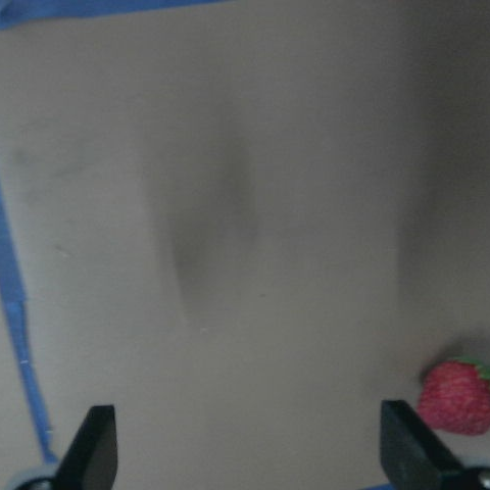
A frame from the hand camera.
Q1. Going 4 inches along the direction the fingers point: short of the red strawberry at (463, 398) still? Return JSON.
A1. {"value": false}

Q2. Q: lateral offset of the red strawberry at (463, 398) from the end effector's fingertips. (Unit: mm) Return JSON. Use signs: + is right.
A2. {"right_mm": 95}

